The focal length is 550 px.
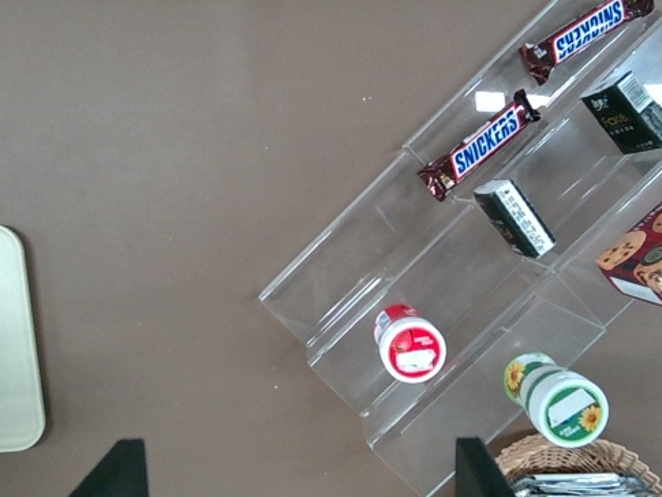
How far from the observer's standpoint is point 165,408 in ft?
2.014

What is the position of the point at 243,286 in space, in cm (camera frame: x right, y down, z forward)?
(-9.7, 4.2, 60.2)

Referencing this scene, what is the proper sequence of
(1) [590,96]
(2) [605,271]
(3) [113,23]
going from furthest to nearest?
(3) [113,23], (1) [590,96], (2) [605,271]

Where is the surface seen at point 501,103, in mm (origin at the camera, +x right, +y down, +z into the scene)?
(182, -155, 580)

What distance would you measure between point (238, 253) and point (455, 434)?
302 millimetres

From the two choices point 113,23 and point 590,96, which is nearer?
point 590,96

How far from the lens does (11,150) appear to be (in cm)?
57.9

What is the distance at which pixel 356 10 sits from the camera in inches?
22.65

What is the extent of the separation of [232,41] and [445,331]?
387 mm

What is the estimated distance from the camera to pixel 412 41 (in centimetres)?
58.1

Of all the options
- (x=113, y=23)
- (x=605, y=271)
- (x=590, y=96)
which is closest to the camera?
(x=605, y=271)

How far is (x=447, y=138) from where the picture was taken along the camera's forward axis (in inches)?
23.11

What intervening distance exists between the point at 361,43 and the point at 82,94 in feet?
0.976

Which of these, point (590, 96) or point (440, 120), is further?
point (440, 120)

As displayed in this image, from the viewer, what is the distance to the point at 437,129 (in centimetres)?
58.5

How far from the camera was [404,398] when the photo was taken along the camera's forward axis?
0.553m

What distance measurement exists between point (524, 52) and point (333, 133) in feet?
0.691

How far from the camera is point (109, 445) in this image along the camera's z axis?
653 millimetres

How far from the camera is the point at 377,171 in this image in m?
0.593

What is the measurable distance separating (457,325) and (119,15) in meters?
0.488

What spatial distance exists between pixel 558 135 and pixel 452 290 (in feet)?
0.658

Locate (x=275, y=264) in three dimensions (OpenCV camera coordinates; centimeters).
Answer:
(-6.2, 1.7, 60.0)
